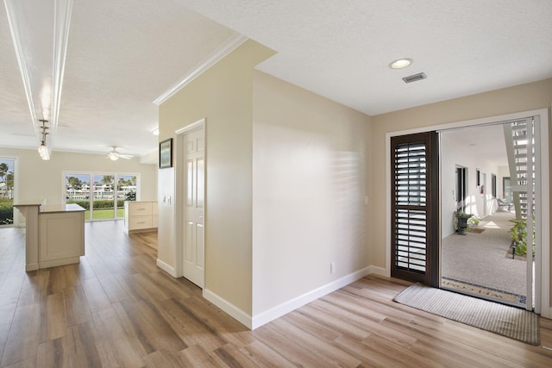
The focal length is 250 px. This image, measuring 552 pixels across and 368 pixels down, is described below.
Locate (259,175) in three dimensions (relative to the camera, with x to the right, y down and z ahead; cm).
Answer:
(-16, -8, 235)

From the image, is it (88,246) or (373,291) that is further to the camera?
(88,246)

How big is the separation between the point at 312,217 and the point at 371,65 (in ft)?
5.36

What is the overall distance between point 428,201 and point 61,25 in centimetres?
403

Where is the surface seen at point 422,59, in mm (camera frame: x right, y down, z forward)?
(1256, -1067, 2166)

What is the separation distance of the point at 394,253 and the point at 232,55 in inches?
129

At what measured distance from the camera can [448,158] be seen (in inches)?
238

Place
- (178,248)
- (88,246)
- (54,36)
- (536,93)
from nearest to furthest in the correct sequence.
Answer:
(54,36), (536,93), (178,248), (88,246)

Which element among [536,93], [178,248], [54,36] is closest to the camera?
[54,36]

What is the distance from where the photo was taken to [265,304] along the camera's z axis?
240 centimetres

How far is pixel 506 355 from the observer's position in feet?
6.40

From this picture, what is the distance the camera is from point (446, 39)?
186cm

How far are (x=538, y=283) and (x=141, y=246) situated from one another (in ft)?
20.9

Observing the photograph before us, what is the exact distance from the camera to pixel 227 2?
1.48 meters

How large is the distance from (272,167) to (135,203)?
6.40 metres

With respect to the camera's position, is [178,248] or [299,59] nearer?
[299,59]

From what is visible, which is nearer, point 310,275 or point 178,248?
point 310,275

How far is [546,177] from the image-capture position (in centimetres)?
248

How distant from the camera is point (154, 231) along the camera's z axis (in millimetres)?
7562

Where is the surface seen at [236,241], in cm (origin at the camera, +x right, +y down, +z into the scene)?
(-38, 56, 246)

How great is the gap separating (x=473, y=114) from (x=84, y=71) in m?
4.59

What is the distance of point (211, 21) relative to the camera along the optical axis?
84.0 inches

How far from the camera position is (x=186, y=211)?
3.52 m
